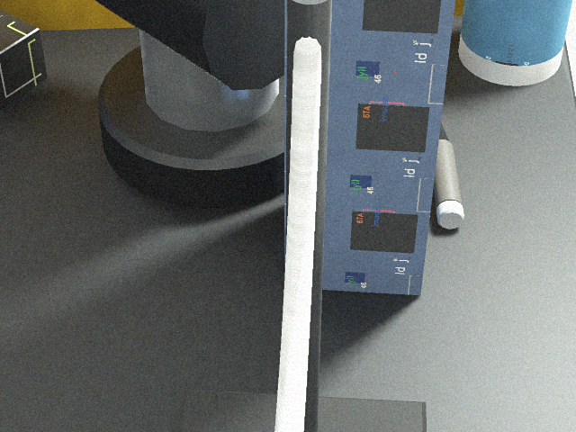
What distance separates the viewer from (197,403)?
1.787 ft

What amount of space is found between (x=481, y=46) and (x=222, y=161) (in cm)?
19.2

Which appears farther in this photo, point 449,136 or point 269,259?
point 449,136

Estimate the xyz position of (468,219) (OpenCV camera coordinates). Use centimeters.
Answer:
(9.7, 0.2, 65.3)

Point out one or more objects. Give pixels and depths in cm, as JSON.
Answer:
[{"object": "marker", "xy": [447, 185], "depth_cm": 65.1}]

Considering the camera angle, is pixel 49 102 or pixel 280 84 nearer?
pixel 280 84

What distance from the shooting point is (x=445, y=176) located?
2.154 ft

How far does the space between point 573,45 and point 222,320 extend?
1.604 metres

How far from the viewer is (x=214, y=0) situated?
559 mm

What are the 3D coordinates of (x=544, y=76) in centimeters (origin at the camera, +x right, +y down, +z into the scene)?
(15.6, -8.5, 73.9)

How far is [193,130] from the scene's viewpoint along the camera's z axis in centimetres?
65.1

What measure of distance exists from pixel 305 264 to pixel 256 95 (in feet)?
0.901

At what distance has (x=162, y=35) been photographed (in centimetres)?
59.8

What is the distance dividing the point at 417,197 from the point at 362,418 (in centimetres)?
10.6

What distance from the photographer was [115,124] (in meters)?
0.655

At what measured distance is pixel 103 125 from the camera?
0.663 m

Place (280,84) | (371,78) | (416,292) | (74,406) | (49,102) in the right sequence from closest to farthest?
1. (371,78)
2. (74,406)
3. (416,292)
4. (280,84)
5. (49,102)

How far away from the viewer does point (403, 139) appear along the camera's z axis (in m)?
0.542
